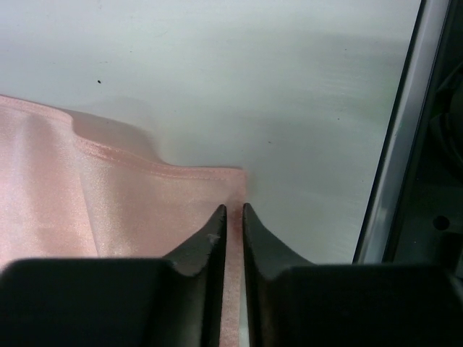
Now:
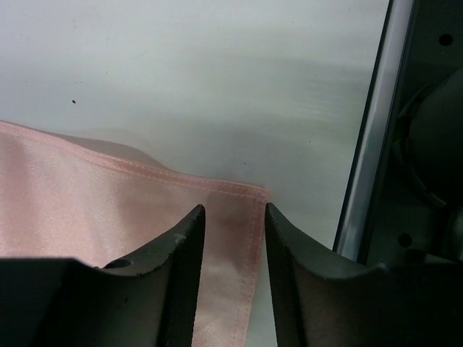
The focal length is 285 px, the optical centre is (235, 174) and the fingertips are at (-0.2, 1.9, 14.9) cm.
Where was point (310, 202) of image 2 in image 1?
[337, 182]
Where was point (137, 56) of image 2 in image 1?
[161, 35]
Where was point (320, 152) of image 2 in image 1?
[349, 130]
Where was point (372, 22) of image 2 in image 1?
out of view
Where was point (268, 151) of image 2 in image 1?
[292, 130]
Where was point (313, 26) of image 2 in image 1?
out of view
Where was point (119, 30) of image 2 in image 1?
[143, 8]
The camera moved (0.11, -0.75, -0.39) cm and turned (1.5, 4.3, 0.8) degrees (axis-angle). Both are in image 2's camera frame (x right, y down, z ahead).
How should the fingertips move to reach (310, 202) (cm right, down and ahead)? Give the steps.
Match in image 1: (337, 182)
Lens distortion: small
With the camera's turn undone = (337, 182) rotated by (-1.5, -4.3, -0.8) degrees = (314, 188)
Disparity in y = 188 - 202 = -14 px
Pixels from centre = 188 - 174 = 14 px
Depth = (focal length · move down - pixels from centre · move ahead) / disparity = (285 · (-0.75) - 14 · (-0.39)) / (-14) = (-213.75 - (-5.46)) / (-14) = -208.29 / (-14) = 14.9 cm
Right of the camera = (x - centre x) · depth / focal length = (310 - 235) · 14.9 / 285 = 3.9 cm
Down from the camera = (y - centre y) · depth / focal length = (202 - 174) · 14.9 / 285 = 1.5 cm
From the fingertips = (right, down, depth) - fingertips = (3.9, 1.5, 14.9) - (-0.2, 1.9, 14.9) = (4.1, -0.4, 0.0) cm
Between the fingers? maybe
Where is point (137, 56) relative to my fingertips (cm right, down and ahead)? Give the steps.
Match in image 1: (161, 35)
Lens distortion: small
With the camera's turn undone = (161, 35) rotated by (-1.5, -4.3, -0.8) degrees = (137, 42)
Disparity in y = 42 - 56 = -14 px
Pixels from centre = 42 - 174 = -132 px
Depth = (focal length · move down - pixels from centre · move ahead) / disparity = (285 · (-0.75) - (-132) · (-0.39)) / (-14) = (-213.75 - 51.48) / (-14) = -265.23 / (-14) = 18.9 cm
Right of the camera = (x - centre x) · depth / focal length = (137 - 235) · 18.9 / 285 = -6.5 cm
Down from the camera = (y - centre y) · depth / focal length = (56 - 174) · 18.9 / 285 = -7.8 cm
From the fingertips = (right, down, depth) - fingertips = (-6.5, -7.8, 18.9) - (-0.2, 1.9, 14.9) = (-6.3, -9.7, 4.0) cm
Between the fingers? no
